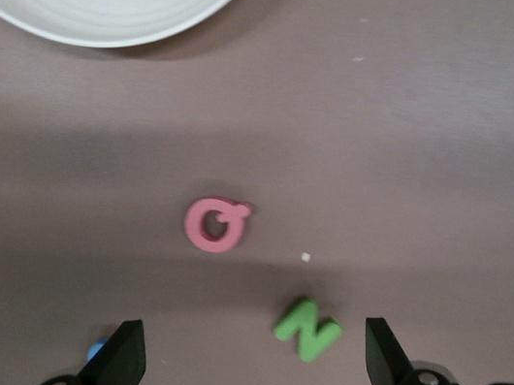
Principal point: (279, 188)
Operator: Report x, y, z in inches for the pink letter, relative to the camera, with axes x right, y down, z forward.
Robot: (-1.1, 0.6, 8.5)
